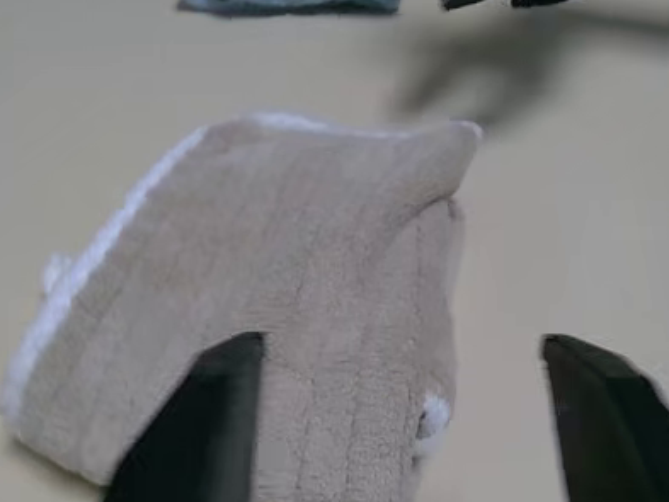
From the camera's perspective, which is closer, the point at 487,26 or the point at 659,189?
the point at 659,189

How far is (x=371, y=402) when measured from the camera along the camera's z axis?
0.199m

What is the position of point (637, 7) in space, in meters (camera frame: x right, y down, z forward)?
(0.206, -0.165, 0.460)

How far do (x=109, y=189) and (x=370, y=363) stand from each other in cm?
15.7

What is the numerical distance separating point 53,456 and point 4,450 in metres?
0.020

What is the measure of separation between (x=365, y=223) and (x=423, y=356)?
2.88 inches

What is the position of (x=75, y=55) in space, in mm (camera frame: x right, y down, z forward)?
(-154, -116, 406)

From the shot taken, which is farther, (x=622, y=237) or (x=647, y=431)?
(x=622, y=237)

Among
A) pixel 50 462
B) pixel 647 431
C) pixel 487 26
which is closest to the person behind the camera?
pixel 647 431

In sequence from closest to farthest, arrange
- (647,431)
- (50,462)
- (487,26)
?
(647,431)
(50,462)
(487,26)

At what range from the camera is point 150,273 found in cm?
24.4

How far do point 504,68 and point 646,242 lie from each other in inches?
6.15

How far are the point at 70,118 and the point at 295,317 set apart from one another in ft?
0.635

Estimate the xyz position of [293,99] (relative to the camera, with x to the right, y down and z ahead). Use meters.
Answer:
(-0.022, -0.081, 0.363)

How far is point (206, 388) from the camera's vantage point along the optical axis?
0.287 feet

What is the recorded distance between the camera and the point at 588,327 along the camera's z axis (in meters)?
0.242

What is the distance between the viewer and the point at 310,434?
19.4 cm

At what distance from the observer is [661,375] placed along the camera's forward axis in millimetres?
226

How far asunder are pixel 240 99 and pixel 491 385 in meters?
0.214

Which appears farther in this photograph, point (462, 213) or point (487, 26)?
point (487, 26)

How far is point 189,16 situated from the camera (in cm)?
44.7

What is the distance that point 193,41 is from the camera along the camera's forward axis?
1.366ft

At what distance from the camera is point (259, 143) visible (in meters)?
0.311
